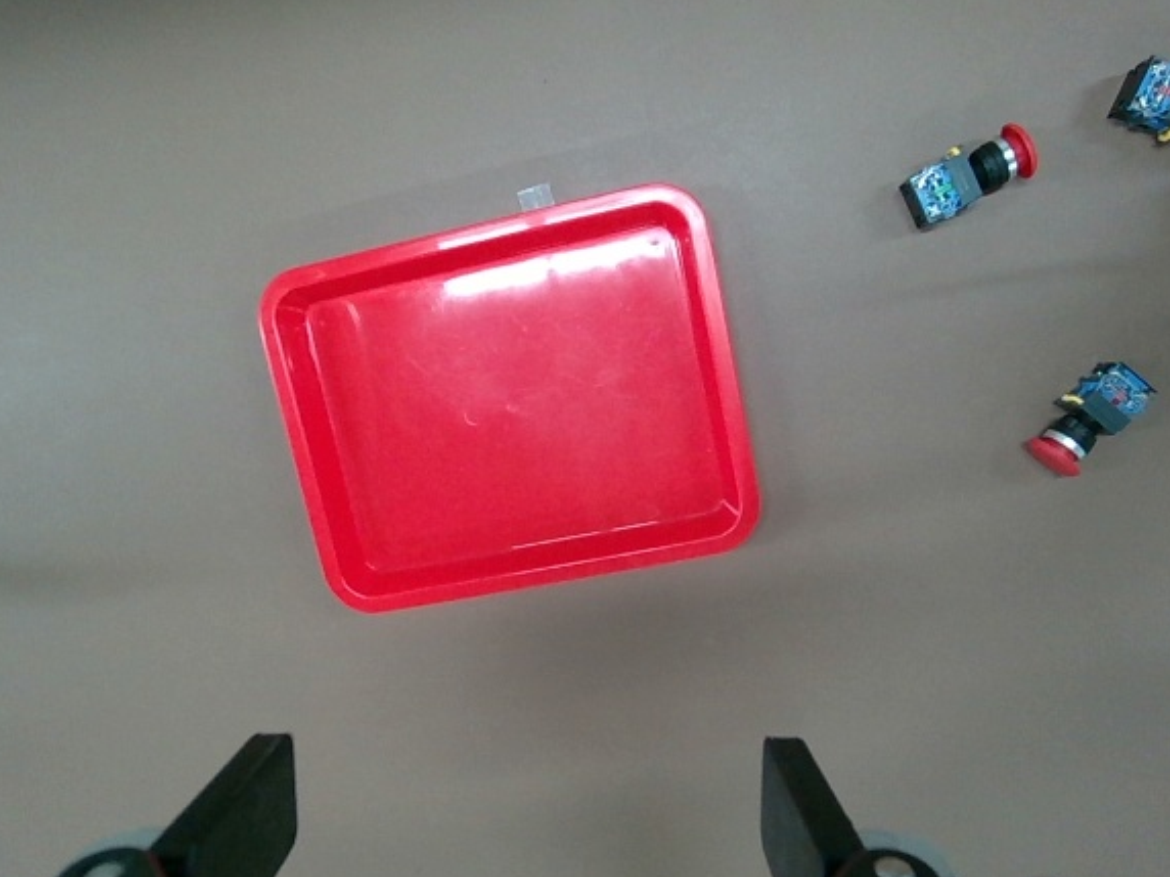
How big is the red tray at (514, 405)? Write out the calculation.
Real size ≈ 32.8 cm
Edge pixels: (295, 454), (730, 358)
Apparent size = √((730 − 295)² + (454 − 358)²) = 445 px
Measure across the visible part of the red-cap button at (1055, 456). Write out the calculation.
Real size ≈ 3.7 cm
Edge pixels: (1031, 440), (1078, 472)
Apparent size = √((1078 − 1031)² + (472 − 440)²) = 57 px
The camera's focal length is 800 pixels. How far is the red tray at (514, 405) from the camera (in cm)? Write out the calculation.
Distance from the camera = focal length × real size / apparent size = 800 × 32.8 / 445 = 59.0 cm
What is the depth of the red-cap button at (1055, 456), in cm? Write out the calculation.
Distance from the camera = focal length × real size / apparent size = 800 × 3.7 / 57 = 51.9 cm
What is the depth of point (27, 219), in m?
0.613
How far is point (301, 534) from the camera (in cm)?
63.0
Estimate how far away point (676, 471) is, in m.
0.591
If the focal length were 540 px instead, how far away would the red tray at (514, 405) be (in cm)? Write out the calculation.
Distance from the camera = focal length × real size / apparent size = 540 × 32.8 / 445 = 39.8 cm
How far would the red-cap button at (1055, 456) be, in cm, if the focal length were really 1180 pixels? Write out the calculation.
Distance from the camera = focal length × real size / apparent size = 1180 × 3.7 / 57 = 76.6 cm
